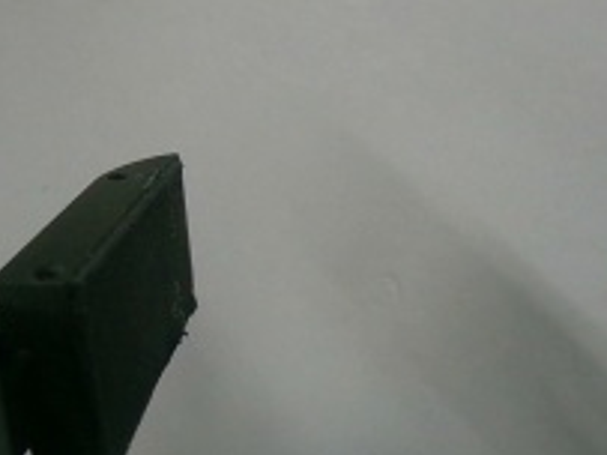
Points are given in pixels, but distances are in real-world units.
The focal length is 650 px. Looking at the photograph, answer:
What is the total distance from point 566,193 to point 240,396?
81mm

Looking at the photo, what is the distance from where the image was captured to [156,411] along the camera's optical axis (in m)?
0.141

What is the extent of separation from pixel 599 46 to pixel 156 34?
11.6 centimetres

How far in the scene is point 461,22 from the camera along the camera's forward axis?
0.518 ft

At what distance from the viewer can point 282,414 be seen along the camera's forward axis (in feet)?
0.438

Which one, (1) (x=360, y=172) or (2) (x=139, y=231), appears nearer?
(2) (x=139, y=231)

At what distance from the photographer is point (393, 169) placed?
0.148 m

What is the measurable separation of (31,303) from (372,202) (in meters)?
0.088

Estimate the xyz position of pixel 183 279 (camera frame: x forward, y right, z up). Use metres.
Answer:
(0.104, -0.018, -0.008)

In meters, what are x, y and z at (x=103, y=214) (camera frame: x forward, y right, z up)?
(0.085, -0.025, 0.002)

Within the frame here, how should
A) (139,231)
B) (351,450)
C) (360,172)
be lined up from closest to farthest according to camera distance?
(139,231)
(351,450)
(360,172)

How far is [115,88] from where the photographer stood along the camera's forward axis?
6.99 inches

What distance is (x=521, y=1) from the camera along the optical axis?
15.6cm

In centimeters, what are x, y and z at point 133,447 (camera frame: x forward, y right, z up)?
(13.9, -3.5, -4.5)

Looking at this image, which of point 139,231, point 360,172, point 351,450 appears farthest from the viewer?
point 360,172

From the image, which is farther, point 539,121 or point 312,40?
point 312,40

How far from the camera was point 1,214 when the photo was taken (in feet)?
0.560

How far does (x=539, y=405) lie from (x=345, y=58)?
0.094 m

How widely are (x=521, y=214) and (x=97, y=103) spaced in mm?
113

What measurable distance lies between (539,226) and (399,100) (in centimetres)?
4.5

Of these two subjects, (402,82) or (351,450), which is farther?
(402,82)

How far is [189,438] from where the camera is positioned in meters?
0.137

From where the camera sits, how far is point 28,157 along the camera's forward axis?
176 mm
